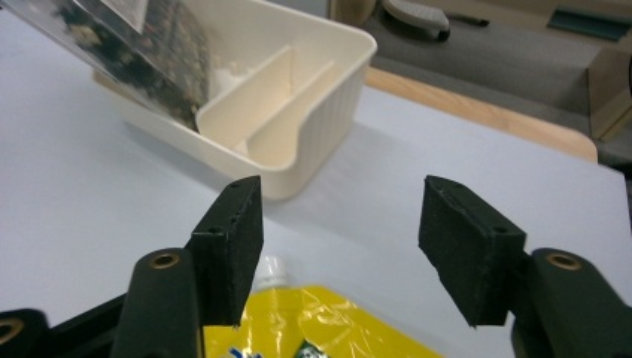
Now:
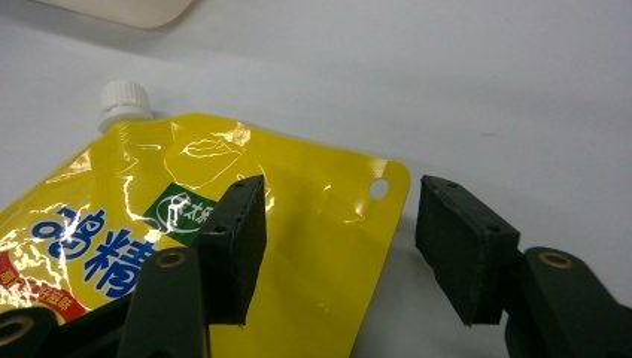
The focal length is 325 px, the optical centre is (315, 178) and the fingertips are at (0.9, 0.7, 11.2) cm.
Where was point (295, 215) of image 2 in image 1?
out of view
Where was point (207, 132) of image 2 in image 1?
[328, 303]
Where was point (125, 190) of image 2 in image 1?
[278, 343]
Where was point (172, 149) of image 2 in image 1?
[304, 314]
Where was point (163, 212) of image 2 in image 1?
out of view
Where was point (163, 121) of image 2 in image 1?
[297, 288]
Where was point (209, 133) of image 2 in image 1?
[329, 305]
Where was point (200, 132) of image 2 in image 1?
[323, 302]
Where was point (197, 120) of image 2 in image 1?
[320, 292]
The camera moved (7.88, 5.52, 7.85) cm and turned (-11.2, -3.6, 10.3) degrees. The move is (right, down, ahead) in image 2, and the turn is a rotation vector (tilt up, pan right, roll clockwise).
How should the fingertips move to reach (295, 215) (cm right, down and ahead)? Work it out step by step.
Same point in image 1: out of view, so can't triangulate
Estimated depth ≈ 11.8 cm
Right of the camera = (x - centre x) × depth / focal length = (295 - 315) × 11.8 / 325 = -0.7 cm
Down from the camera = (y - centre y) × depth / focal length = (215 - 178) × 11.8 / 325 = 1.3 cm
From the fingertips = (right, down, depth) - fingertips = (-0.7, 1.3, 11.8) - (0.9, 0.7, 11.2) = (-1.6, 0.6, 0.6) cm
Between the fingers? yes
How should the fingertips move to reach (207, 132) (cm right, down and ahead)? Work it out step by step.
Same point in image 1: (328, 303)
Lens distortion: small
Corrected for the turn = (328, 303) rotated by (11.2, 3.6, -10.3) degrees = (363, 229)
Parallax in x = 363 - 207 = 156 px
Pixels from centre = 363 - 315 = 48 px
Depth = (focal length × move right - pixels from centre × move ahead) / parallax = (325 × 7.88 - 48 × 7.85) / 156 = (2561 - 376.8) / 156 = 2184.2 / 156 = 14.0 cm
Right of the camera = (x - centre x) × depth / focal length = (207 - 315) × 14.0 / 325 = -4.7 cm
Down from the camera = (y - centre y) × depth / focal length = (132 - 178) × 14.0 / 325 = -2.0 cm
From the fingertips = (right, down, depth) - fingertips = (-4.7, -2.0, 14.0) - (0.9, 0.7, 11.2) = (-5.6, -2.7, 2.8) cm
Between the fingers? no
